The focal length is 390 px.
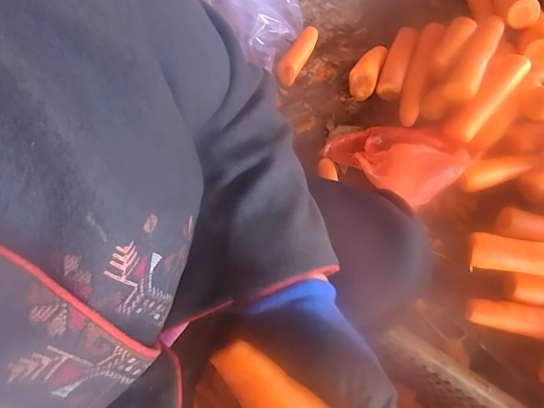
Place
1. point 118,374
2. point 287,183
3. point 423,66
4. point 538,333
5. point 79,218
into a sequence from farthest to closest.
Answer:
point 423,66, point 538,333, point 287,183, point 118,374, point 79,218

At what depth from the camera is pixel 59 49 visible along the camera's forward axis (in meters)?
0.18

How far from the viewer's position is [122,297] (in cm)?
23.9

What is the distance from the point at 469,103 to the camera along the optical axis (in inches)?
20.90

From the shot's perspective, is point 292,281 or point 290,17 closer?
point 292,281

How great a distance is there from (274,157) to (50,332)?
0.18 meters

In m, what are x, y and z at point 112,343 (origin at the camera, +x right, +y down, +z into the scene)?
(-0.087, 0.076, 0.228)

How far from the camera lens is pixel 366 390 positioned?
0.800 feet

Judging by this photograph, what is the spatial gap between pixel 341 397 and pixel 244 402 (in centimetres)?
6.1

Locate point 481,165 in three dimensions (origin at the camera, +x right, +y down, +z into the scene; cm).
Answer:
(29.3, -5.4, 51.6)

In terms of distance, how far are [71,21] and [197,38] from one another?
9.8 cm

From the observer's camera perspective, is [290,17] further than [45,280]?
Yes

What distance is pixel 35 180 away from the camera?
7.61 inches

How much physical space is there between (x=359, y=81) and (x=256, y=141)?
34.9cm

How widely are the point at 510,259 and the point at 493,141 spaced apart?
0.594 feet

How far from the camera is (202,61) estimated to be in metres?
0.26

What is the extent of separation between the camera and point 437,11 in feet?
2.23

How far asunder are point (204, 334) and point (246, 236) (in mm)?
527

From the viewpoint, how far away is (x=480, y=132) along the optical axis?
532 millimetres

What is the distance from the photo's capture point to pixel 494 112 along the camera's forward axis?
0.53 metres

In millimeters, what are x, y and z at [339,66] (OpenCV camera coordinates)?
(117, -236, 645)

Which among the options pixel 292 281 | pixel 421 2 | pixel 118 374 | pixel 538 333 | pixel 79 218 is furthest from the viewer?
pixel 421 2

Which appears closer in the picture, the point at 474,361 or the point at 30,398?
the point at 30,398
